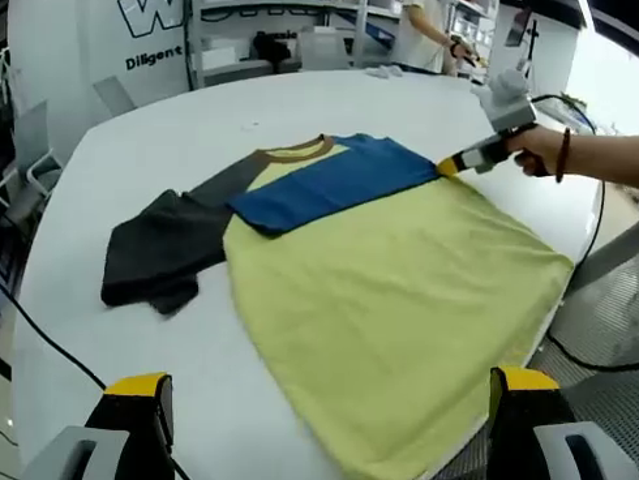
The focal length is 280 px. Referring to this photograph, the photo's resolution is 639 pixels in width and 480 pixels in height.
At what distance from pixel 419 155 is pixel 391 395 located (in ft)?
1.22

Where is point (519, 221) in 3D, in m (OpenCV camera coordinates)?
(0.284, -0.030, 0.319)

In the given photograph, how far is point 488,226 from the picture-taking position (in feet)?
1.00

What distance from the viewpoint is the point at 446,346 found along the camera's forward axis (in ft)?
0.63

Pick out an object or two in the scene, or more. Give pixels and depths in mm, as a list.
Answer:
- white table (102, 172): 413 mm
- shirt (390, 290): 234 mm

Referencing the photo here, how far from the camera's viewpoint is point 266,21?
2.10 meters

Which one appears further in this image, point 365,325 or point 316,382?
point 365,325

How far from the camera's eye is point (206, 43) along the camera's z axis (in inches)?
66.62

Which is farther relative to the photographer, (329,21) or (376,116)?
(329,21)

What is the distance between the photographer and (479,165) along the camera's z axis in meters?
0.33

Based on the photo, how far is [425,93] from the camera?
35.27 inches

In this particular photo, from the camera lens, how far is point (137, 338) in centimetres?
18.8

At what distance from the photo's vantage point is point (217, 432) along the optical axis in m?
0.14

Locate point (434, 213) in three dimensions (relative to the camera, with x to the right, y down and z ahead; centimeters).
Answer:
(14.2, -3.4, 31.9)

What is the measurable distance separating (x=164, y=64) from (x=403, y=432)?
2818mm

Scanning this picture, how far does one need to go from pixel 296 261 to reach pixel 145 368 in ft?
0.55

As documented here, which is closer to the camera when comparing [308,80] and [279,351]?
[279,351]

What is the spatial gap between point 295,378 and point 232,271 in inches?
4.54
